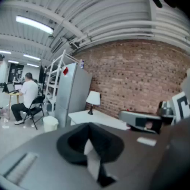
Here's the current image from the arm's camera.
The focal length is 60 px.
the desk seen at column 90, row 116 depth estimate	77 cm
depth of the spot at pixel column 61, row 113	95 cm
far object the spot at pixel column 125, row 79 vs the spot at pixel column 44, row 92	the spot at pixel column 44, row 92
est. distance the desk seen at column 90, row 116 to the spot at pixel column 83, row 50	210 cm
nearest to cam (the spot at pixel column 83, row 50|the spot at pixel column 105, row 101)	the spot at pixel column 105, row 101
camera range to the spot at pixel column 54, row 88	109 cm
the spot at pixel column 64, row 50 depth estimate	105 cm
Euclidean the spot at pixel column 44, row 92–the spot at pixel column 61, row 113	225 cm
